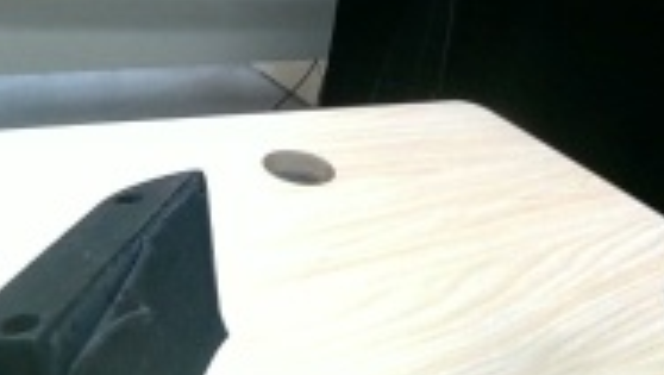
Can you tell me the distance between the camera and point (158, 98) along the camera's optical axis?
76.61 inches

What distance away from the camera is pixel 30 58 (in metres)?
1.55

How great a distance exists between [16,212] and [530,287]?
0.28 meters

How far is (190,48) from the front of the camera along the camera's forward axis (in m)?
1.74

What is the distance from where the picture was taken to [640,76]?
1283mm

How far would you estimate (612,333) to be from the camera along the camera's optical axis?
1.391 ft

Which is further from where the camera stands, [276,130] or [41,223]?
[276,130]

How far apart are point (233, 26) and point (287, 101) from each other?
442 millimetres

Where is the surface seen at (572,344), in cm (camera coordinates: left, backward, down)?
(-13.1, -40.8, 8.5)

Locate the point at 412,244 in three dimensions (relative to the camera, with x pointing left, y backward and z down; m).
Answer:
(-0.050, -0.471, 0.035)

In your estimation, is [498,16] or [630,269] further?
[498,16]

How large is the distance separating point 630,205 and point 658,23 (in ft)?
2.59

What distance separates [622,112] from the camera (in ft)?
4.35

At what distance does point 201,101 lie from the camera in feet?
6.61

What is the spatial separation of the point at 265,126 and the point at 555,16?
3.246 ft

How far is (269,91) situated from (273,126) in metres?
1.63

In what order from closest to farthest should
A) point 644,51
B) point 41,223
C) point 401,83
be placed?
point 41,223 < point 644,51 < point 401,83

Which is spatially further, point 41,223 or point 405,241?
point 405,241

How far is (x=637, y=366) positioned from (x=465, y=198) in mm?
179

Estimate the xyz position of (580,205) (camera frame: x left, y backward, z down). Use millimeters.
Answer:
(-186, -563, 13)

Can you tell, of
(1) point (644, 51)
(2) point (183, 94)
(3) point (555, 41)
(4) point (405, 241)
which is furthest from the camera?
(2) point (183, 94)

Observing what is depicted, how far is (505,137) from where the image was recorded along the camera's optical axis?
2.144ft

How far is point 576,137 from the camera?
55.76 inches
